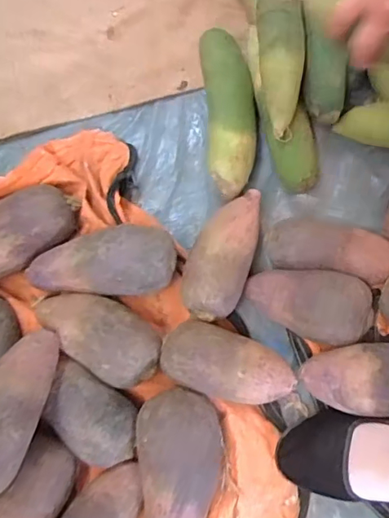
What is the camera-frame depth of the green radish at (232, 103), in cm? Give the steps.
Edge pixels: (220, 28), (233, 198)
Actual size parallel to the image plane ≈ 20.8 cm
Size in the image = √((233 - 220)² + (198 - 28)²) = 170 px
Focal length ≈ 520 px
Distance from the camera = focal length · actual size / size in the image = 520 · 20.8 / 170 = 63.6 cm
